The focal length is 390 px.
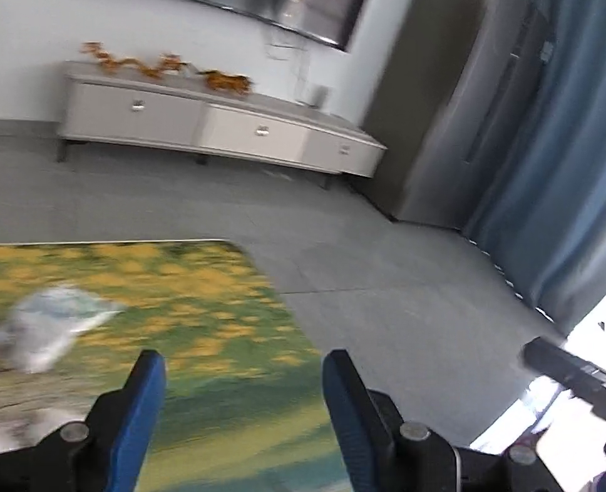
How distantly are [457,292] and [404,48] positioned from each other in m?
1.531

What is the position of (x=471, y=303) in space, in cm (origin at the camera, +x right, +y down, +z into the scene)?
(88.9, 29.0, 186.7)

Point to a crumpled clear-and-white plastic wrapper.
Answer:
[56,327]

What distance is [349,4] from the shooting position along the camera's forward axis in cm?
186.8

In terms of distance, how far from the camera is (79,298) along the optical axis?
319 mm

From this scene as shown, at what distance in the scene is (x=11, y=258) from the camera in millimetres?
337

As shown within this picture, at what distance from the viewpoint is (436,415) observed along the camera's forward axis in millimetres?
1091

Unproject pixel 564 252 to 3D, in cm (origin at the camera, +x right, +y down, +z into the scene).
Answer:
(168.6, 2.4, 204.4)

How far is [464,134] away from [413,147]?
34.7cm

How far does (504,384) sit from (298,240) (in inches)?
43.33

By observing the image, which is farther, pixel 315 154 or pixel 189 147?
pixel 315 154

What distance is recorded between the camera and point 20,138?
143.5cm

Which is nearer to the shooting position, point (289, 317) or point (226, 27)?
point (289, 317)

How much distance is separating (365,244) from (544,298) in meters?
1.397

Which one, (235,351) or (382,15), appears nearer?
(235,351)

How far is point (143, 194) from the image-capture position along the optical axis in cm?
147.4

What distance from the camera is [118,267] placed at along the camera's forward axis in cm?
40.3

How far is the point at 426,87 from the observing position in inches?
82.02
